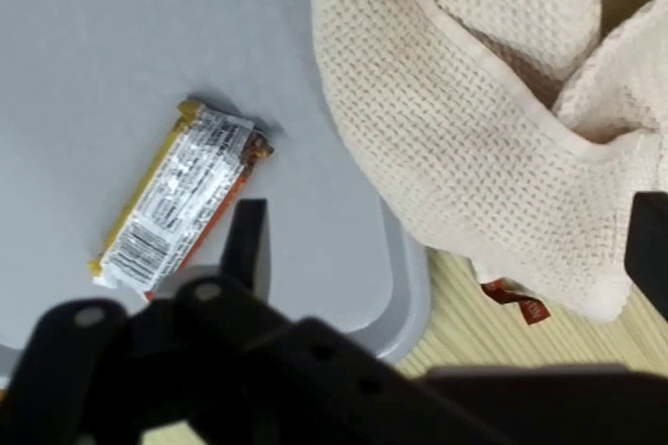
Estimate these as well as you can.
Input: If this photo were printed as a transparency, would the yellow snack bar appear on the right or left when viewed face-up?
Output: left
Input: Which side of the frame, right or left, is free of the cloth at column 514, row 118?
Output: left
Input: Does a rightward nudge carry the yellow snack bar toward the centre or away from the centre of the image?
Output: toward the centre
